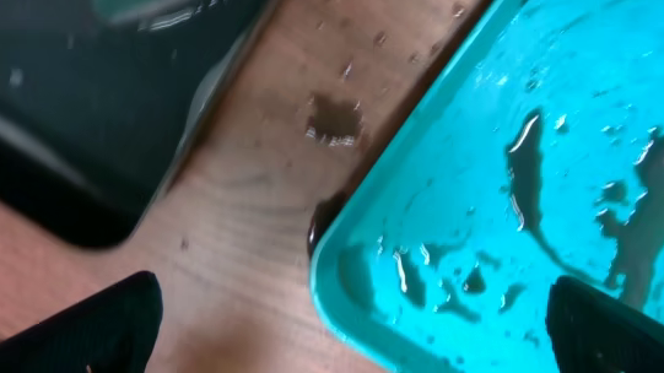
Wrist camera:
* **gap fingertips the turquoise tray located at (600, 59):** 17.3 cm.
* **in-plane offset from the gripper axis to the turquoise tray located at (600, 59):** Right 11.9 cm; up 2.9 cm.
